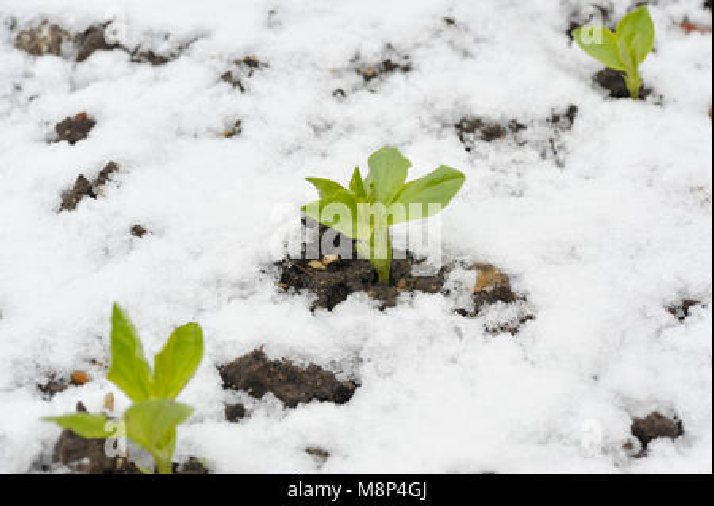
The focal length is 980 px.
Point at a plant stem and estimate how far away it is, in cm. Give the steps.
Pixel: (375, 259)
Edges: (370, 237), (389, 279)
Size in pixels = √((389 − 370)² + (279 − 237)²) = 46 px
Actual size ≈ 2.3 cm
Depth = focal length × actual size ÷ size in pixels = 980 × 2.3 ÷ 46 = 49.0 cm
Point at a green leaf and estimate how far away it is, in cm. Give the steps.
Pixel: (129, 359)
Edges: (115, 305), (138, 400)
Size in pixels = √((138 − 115)² + (400 − 305)²) = 98 px
Actual size ≈ 3.9 cm
Depth = focal length × actual size ÷ size in pixels = 980 × 3.9 ÷ 98 = 39.0 cm
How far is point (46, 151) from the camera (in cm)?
54.2
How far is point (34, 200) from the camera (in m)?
0.516
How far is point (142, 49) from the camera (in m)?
0.599
